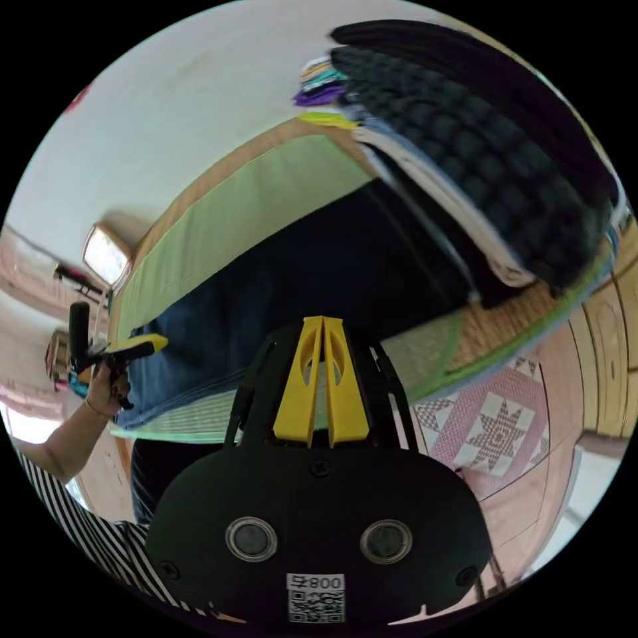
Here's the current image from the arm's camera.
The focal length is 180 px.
Operator: Depth reading at the jeans at (311,265), in m? Round it.
Robot: 0.30
